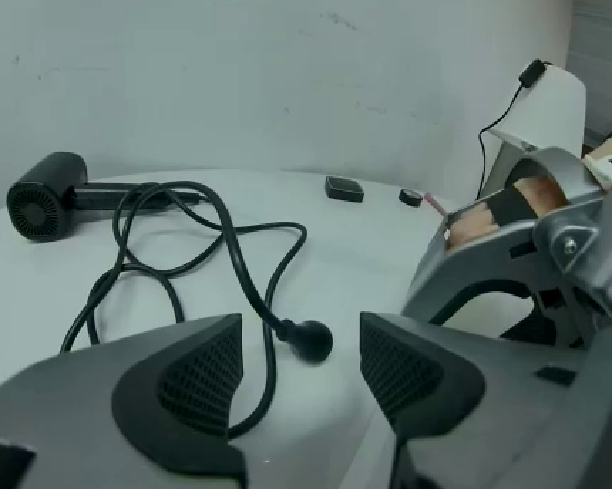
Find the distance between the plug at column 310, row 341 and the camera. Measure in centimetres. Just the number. 13.4
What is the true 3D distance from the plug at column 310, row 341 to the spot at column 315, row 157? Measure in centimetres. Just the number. 37.5
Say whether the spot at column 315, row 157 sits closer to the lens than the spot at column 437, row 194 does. yes
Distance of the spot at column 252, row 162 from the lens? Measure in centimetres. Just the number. 38.0
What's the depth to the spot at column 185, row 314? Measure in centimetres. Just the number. 15.1
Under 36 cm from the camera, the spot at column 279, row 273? yes
